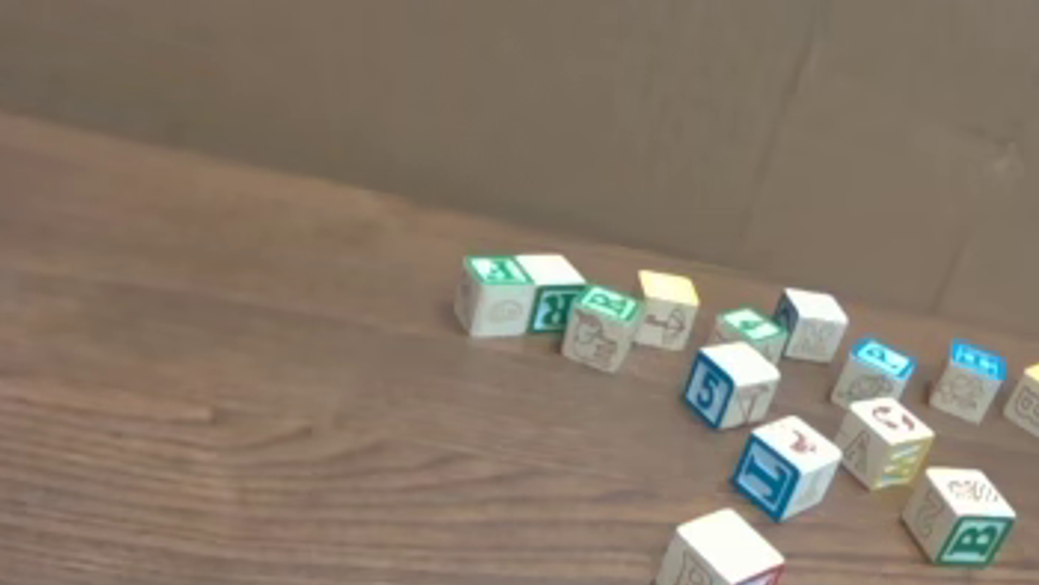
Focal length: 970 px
Question: What's the actual width across the wooden cube at (x=791, y=458)? Reply in plain English.
Answer: The width of the wooden cube at (x=791, y=458) is 4.0cm.

Question: Report the depth value at the small cube at (x=719, y=577). Reply in plain English.
Answer: Along the camera's viewing axis, the small cube at (x=719, y=577) is 33.5cm out.

Question: Range to the wooden cube at (x=791, y=458)? Reply in plain English.
Answer: The distance between the lens and the wooden cube at (x=791, y=458) is 40.8cm.

